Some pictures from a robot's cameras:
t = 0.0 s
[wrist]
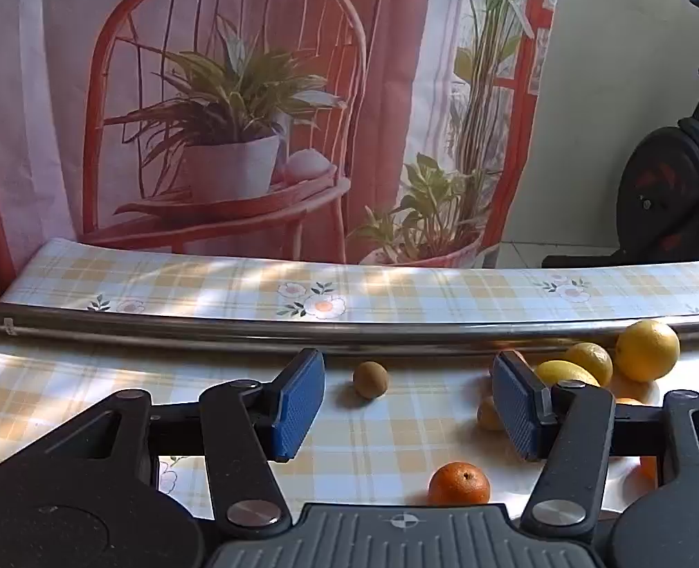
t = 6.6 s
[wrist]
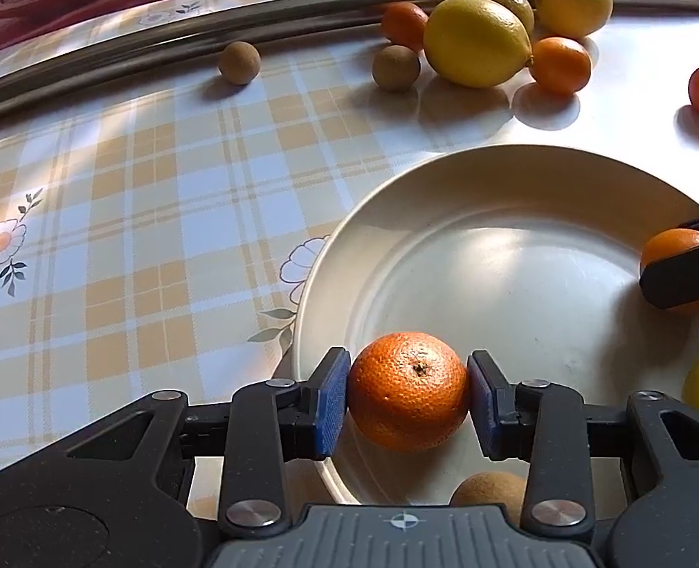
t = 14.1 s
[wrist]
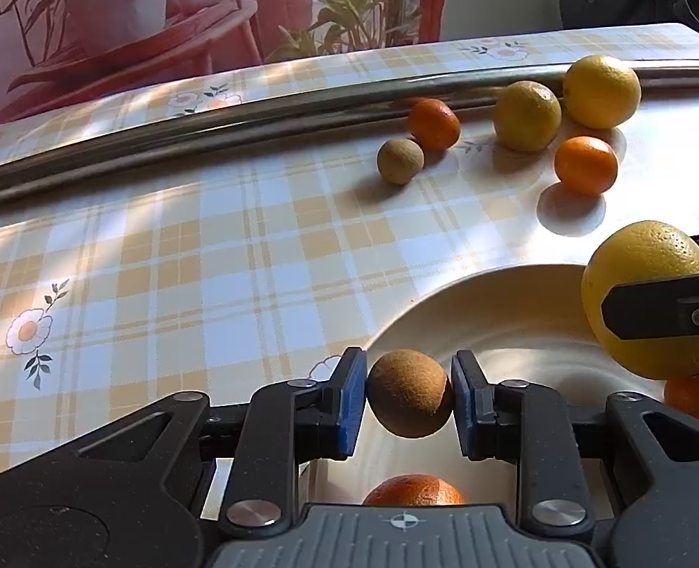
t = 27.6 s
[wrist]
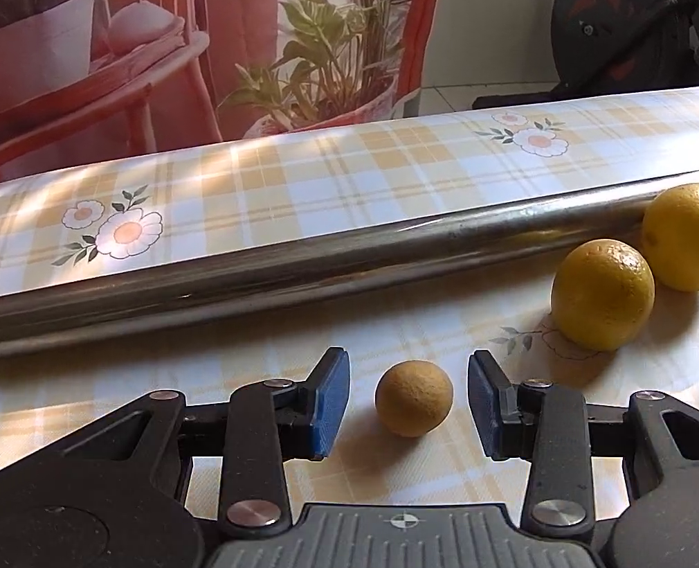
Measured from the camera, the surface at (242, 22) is 22.9 inches away.
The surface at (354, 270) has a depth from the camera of 8.5 inches.
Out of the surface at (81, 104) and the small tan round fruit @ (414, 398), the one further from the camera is the surface at (81, 104).
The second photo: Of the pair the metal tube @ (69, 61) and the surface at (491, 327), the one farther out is the metal tube @ (69, 61).
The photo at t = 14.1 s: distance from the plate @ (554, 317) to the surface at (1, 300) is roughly 12.0 inches
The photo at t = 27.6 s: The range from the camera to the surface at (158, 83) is 20.6 inches.
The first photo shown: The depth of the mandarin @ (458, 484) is 11.4 inches.
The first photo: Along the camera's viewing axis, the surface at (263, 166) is 27.6 inches out.
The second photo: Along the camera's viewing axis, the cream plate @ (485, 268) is 8.2 inches out.
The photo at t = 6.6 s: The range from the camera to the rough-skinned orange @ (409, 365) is 5.5 inches.
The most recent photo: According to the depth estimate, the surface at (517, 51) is 51.3 inches from the camera.
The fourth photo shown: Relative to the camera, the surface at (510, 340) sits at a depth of 8.5 inches.
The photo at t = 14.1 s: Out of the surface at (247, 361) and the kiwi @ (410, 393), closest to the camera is the kiwi @ (410, 393).
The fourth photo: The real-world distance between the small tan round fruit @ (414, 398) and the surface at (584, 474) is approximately 4.2 inches.
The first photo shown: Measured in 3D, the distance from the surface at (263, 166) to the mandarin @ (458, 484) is 21.0 inches.
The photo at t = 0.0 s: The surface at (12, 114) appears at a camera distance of 18.0 inches.
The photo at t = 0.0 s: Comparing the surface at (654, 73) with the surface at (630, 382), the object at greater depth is the surface at (654, 73).
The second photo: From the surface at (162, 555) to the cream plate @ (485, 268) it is 6.9 inches.
